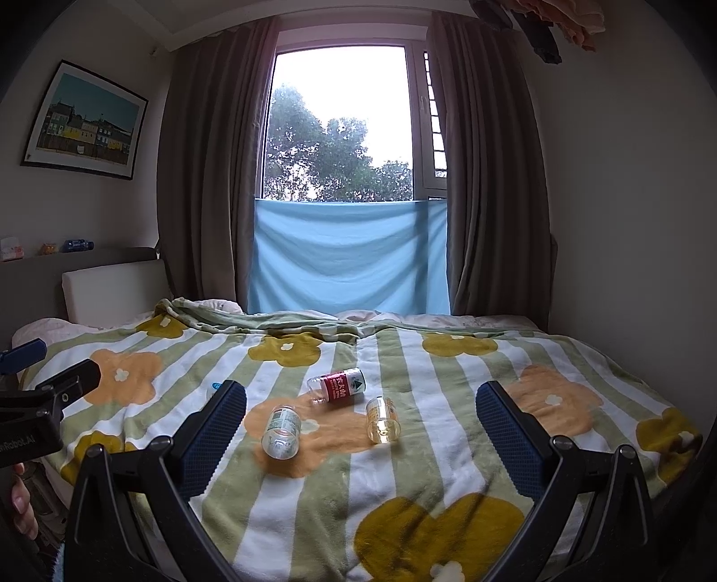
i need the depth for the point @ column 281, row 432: Around 37.0 cm.
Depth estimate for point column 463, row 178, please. I'd estimate 113.2 cm.
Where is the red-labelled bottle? The red-labelled bottle is lying on the flowered blanket.
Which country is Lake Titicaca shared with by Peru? Peru shares Lake Titicaca with Bolivia.
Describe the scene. A bed with a striped, flowered blanket stands in front of a window, with a few plastic bottles lying on it. Dark curtains hang on both sides of the window, and a light blue cloth covers its lower part. A framed picture hangs on the left wall, and black gripper jaws are in the foreground.
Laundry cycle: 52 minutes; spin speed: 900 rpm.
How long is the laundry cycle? The laundry cycle is 52 minutes long.
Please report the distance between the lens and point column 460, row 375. Somewhere near 62.0 cm.
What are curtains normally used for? Blocking light and giving privacy
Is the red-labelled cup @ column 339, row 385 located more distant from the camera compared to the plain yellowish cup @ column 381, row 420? Yes
